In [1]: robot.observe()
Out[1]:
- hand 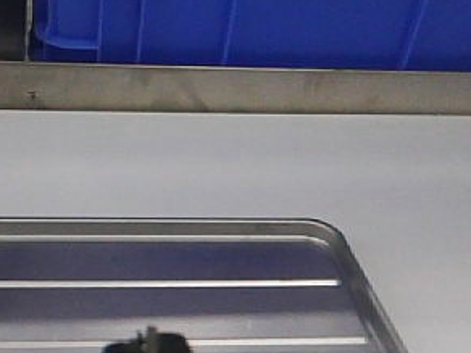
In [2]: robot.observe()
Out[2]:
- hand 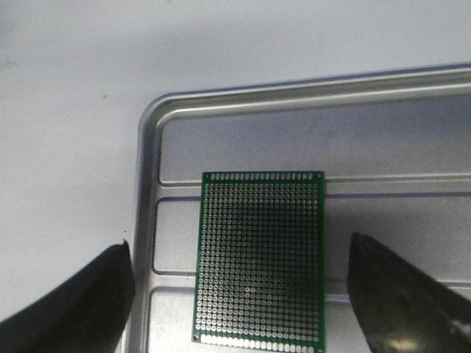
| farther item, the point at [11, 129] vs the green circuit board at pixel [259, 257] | The point at [11, 129] |
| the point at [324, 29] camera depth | 19.4 cm |
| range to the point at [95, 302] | 8.9 cm |
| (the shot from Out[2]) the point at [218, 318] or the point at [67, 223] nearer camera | The point at [218, 318] |
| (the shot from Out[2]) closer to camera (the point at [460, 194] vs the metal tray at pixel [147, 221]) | The point at [460, 194] |
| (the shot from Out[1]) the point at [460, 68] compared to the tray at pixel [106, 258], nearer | The tray at pixel [106, 258] |
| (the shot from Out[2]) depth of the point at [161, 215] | 19.1 cm |
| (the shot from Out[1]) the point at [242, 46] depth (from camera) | 58.9 cm |
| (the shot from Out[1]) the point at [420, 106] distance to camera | 63.9 cm |
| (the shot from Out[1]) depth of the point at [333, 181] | 53.6 cm |
